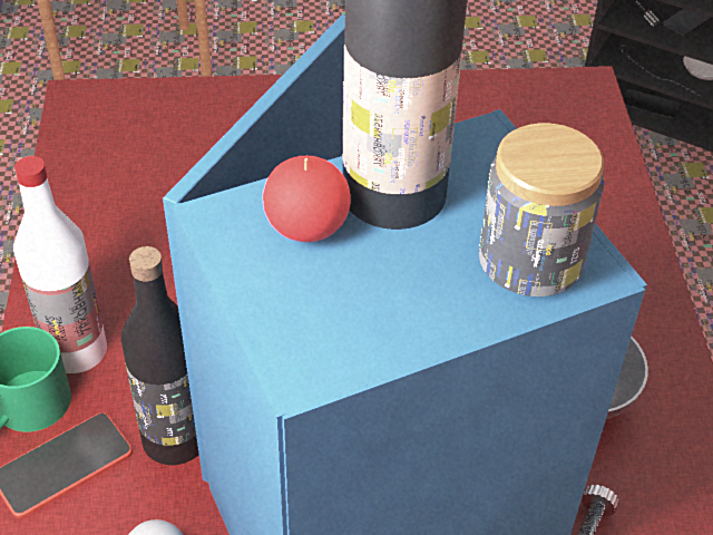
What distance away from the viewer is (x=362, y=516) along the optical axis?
0.974m

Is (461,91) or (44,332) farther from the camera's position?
(461,91)

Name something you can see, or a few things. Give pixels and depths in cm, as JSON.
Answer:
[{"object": "bottle", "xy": [57, 272], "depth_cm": 126.4}, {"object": "mug", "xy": [21, 367], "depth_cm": 137.7}, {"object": "bolt", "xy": [597, 507], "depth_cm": 125.4}]

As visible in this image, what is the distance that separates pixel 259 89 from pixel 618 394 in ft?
2.396

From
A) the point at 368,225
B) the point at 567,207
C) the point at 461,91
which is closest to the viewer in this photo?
the point at 567,207

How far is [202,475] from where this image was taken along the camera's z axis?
4.221ft

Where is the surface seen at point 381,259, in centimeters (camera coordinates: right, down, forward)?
(2.0, -0.7, 93.0)

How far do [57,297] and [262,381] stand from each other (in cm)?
52.1

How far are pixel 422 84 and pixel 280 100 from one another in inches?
10.07

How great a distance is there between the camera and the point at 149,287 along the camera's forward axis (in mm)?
1122

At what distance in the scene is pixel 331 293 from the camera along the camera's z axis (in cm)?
90.4

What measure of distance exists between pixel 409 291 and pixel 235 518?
388 mm

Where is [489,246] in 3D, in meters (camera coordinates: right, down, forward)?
(0.102, -0.016, 0.893)

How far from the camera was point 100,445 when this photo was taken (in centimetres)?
131.5

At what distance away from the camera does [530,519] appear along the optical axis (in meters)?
1.124

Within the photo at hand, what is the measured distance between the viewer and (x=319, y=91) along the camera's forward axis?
1142 mm

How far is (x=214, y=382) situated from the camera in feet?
3.402

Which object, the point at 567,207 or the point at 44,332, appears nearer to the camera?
the point at 567,207
